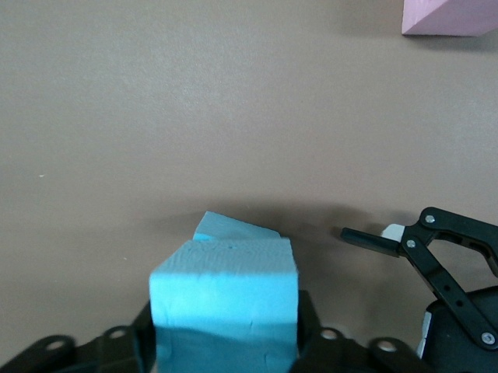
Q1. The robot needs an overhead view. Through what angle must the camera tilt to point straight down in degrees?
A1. 9 deg

